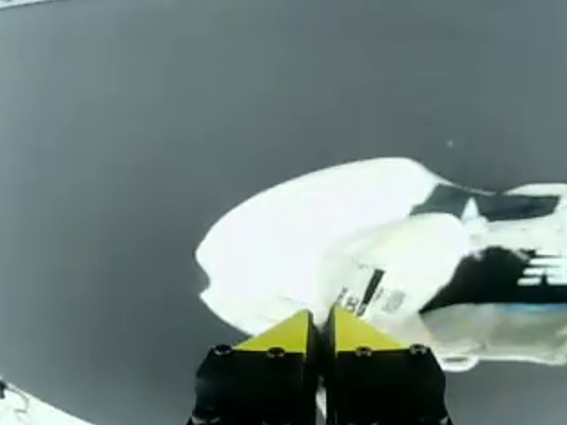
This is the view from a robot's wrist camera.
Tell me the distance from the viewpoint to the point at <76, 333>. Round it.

27cm.

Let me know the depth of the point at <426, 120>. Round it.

23cm.

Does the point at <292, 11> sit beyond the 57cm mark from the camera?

No.

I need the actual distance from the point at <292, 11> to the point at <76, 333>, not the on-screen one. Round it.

29cm.

